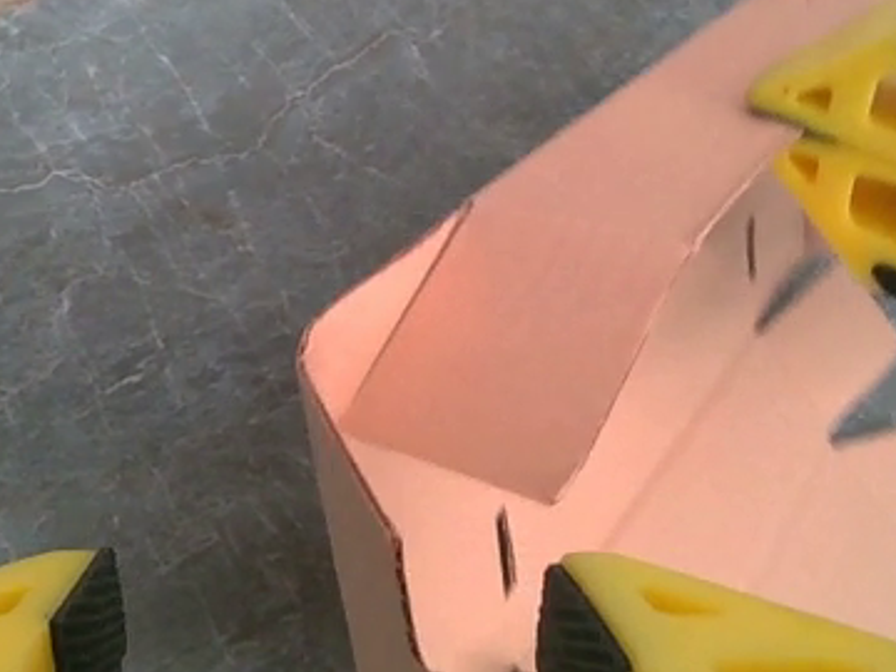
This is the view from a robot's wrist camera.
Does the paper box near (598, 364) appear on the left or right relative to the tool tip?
right
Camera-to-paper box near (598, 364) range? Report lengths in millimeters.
131 mm
